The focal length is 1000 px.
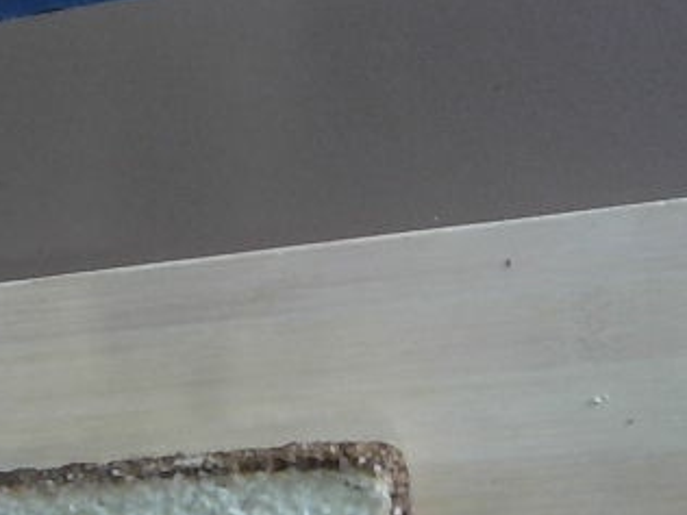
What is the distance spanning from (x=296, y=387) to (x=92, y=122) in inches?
3.63

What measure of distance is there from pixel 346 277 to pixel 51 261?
0.274 feet

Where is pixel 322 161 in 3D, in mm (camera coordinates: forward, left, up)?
(258, 5, 25)

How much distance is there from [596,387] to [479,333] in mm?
29

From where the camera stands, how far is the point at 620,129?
246 millimetres

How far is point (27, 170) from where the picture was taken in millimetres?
272

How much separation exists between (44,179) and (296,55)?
7.7 centimetres

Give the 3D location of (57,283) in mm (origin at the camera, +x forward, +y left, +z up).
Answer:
(258, 74, -7)

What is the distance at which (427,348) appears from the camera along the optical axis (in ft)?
0.787

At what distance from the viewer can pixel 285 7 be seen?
10.30 inches

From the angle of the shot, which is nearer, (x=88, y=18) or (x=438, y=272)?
(x=438, y=272)

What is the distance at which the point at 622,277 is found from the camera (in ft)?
0.766

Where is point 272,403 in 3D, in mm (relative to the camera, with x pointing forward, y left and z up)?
(245, 17, -35)

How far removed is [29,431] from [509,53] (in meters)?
0.154

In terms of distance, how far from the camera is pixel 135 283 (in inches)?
10.00

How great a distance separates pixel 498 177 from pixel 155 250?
91 mm

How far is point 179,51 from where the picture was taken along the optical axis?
0.266 meters

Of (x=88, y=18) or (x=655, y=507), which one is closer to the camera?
(x=655, y=507)

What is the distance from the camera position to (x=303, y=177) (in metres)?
0.259

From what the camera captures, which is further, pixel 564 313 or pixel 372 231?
pixel 372 231

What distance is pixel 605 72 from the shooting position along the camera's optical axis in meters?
0.247
